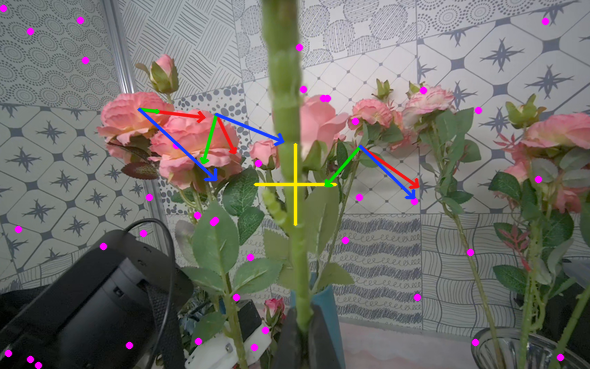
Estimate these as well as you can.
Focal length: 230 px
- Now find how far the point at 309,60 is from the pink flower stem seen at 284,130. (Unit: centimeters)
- 54.7 cm
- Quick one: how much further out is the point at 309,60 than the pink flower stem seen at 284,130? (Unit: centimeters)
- 48.2 cm
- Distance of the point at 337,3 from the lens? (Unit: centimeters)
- 50.0 cm
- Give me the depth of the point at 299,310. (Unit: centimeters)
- 8.0 cm
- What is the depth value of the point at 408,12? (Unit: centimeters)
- 45.6 cm
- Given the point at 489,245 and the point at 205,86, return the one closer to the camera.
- the point at 489,245
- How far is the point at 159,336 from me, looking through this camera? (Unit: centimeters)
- 14.3 cm
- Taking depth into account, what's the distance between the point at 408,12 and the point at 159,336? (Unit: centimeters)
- 59.8 cm
